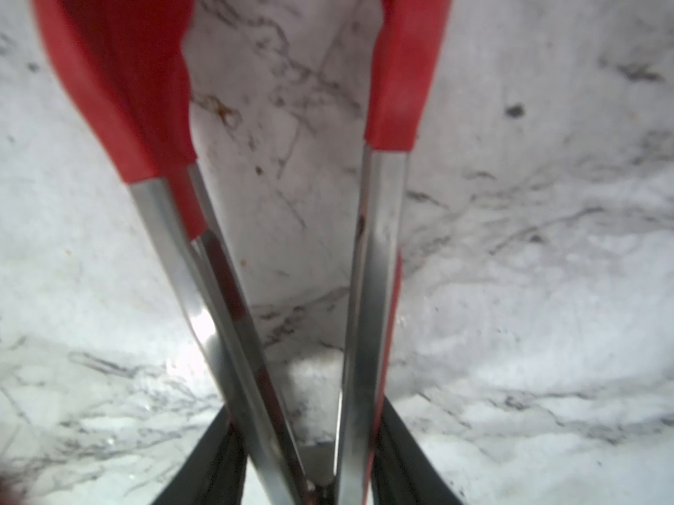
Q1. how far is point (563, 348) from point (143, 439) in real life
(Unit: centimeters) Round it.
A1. 15 cm

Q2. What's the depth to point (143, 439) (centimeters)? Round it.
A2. 10 cm

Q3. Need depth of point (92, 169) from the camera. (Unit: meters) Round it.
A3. 0.07 m

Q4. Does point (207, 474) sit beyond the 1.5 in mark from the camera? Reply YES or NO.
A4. YES

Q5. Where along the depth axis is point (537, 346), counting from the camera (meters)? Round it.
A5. 0.10 m

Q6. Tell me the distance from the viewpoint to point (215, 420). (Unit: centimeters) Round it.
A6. 8 cm

